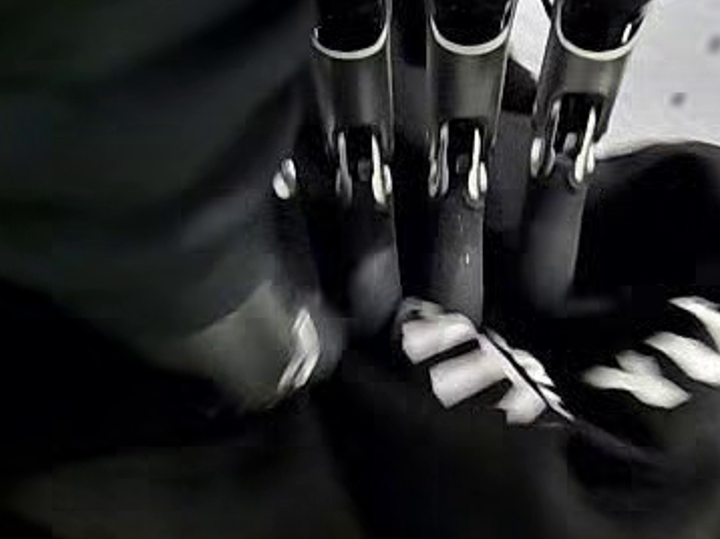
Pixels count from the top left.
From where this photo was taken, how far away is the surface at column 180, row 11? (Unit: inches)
The camera sees the surface at column 180, row 11 at a depth of 2.2 inches.
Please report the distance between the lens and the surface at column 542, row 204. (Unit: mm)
The camera is separated from the surface at column 542, row 204 by 113 millimeters.
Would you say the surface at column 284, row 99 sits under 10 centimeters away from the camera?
Yes
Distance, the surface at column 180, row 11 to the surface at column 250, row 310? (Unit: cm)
Taking depth into account, the surface at column 180, row 11 and the surface at column 250, row 310 are 4.3 centimeters apart.
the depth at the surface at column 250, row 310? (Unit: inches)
The range from the camera to the surface at column 250, row 310 is 3.5 inches.
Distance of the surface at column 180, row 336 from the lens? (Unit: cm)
The estimated depth of the surface at column 180, row 336 from the camera is 8.4 centimeters.
